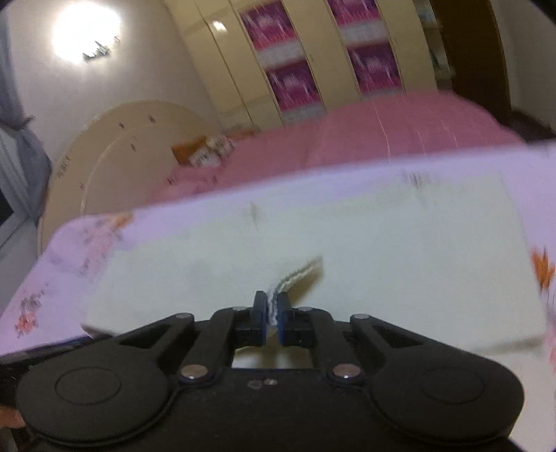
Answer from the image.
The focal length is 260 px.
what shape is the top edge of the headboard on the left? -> it's curved, like a rounded arch.
Kindly provide the distance between the spot at pixel [279, 100] and the cream cloth at [382, 243]. Give it in cm. No need to be exact. Just the number. -> 239
Give me the direct distance from the spot at pixel [436, 260] to the spot at pixel [206, 128]. Give it in cm. No need to be exact. Just the number. -> 227
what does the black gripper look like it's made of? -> it looks like it's made of plastic.
How far off is the spot at pixel [206, 128] from whoever took this picture? Give it in cm. No need to be exact. Just the number. -> 209
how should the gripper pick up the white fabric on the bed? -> pinch a fold gently
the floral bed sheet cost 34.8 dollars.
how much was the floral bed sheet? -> 34.8 dollars
Along the viewing direction, how far away is the cream cloth at [382, 243]? Give it in cm. No need to be exact. Just the number. -> 19
